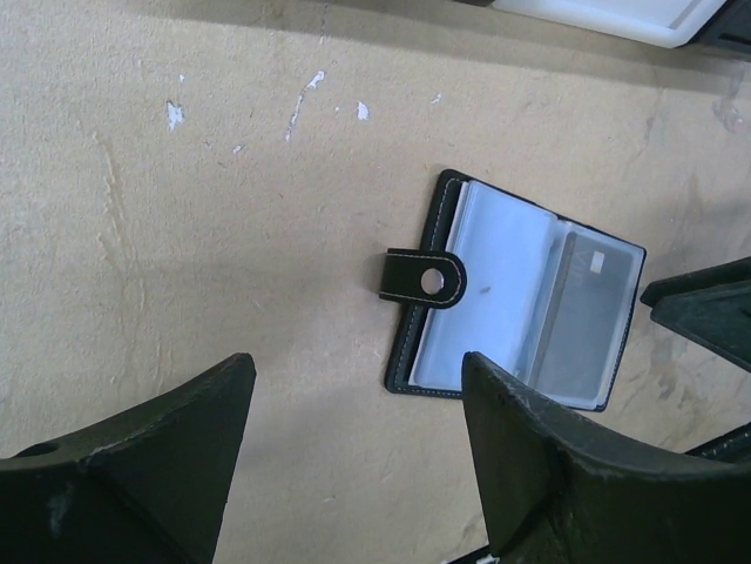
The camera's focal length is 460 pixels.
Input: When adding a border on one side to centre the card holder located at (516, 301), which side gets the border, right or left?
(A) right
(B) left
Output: A
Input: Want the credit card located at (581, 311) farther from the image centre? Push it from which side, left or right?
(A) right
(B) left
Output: B
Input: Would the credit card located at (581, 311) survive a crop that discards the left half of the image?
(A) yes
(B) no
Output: A
